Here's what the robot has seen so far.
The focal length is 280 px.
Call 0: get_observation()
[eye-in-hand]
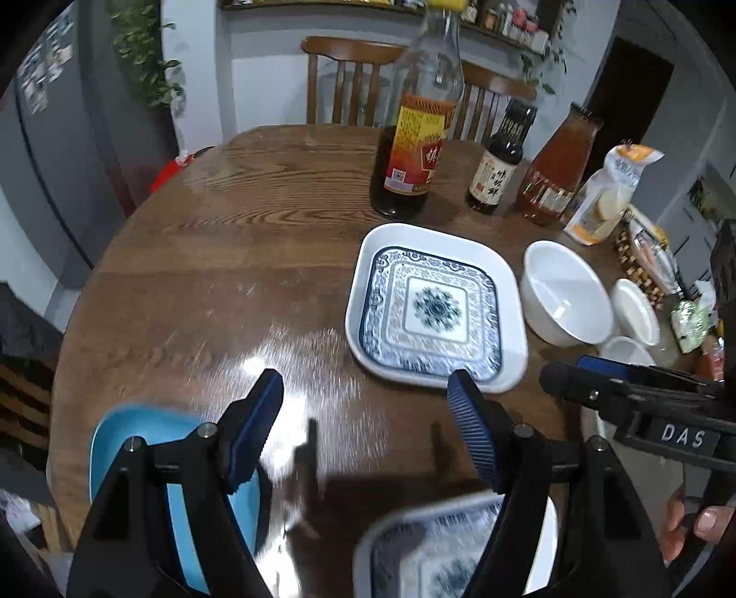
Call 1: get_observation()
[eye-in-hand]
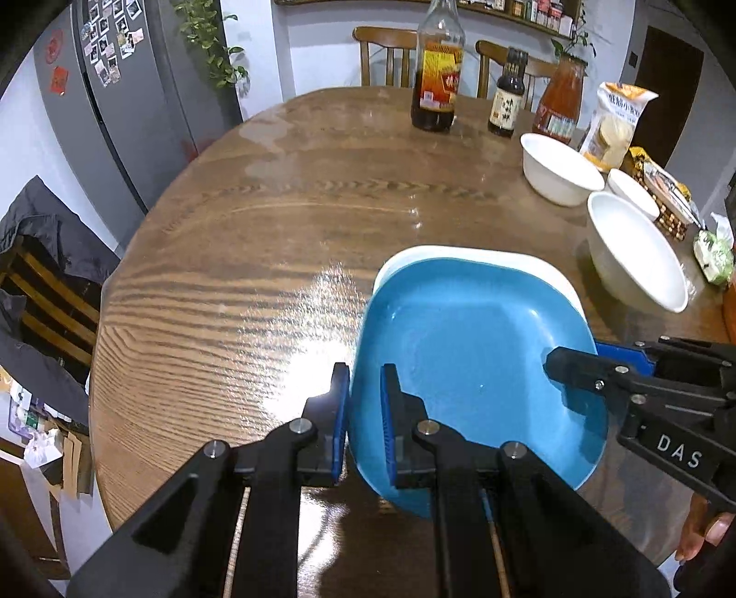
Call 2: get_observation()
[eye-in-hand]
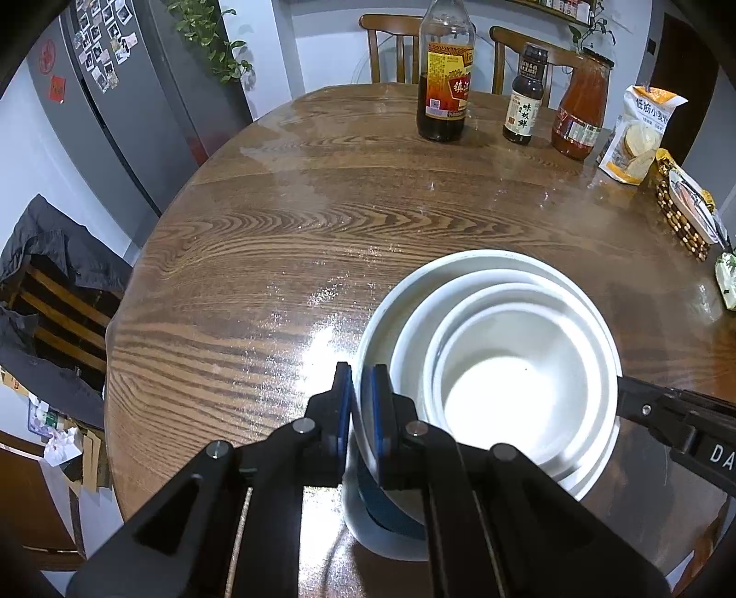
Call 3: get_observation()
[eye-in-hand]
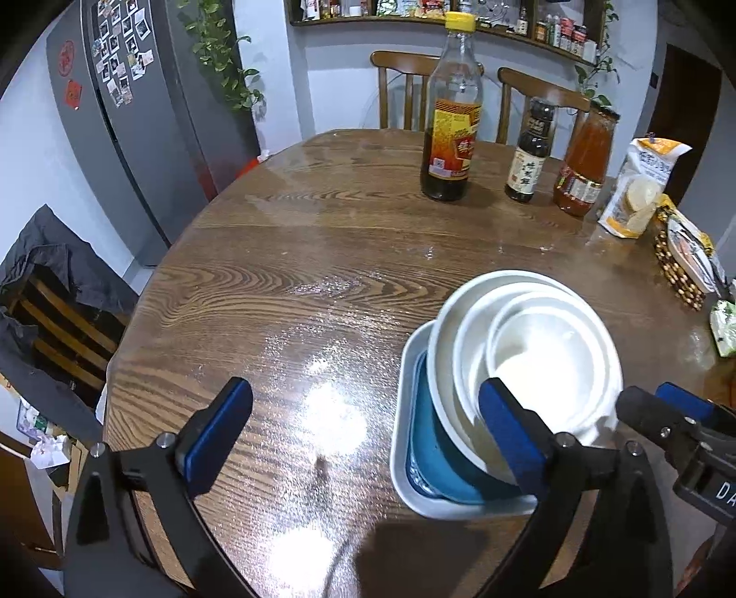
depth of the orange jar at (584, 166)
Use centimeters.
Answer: 27.4
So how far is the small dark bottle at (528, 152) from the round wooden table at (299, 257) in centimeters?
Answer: 31.9
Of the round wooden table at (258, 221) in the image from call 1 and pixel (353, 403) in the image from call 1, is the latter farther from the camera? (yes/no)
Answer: No.
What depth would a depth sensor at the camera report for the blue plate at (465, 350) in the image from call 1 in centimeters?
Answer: 14.2
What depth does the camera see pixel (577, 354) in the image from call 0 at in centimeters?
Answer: 23.2
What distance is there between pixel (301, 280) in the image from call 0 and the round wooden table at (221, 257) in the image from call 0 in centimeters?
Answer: 8.5
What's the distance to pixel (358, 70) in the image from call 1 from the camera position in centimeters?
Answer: 100.6
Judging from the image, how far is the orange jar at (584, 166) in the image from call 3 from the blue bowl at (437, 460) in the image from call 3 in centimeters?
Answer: 40.4
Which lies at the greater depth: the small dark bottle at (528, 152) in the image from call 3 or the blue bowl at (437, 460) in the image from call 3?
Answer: small dark bottle
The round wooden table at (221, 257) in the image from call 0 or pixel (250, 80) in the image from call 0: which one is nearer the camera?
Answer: round wooden table at (221, 257) in the image from call 0
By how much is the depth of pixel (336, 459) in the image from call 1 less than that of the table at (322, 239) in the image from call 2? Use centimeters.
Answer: 17.4
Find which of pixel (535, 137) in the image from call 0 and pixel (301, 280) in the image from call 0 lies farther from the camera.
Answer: pixel (535, 137) in the image from call 0
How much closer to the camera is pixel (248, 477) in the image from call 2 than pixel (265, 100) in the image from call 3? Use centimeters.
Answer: 90.6
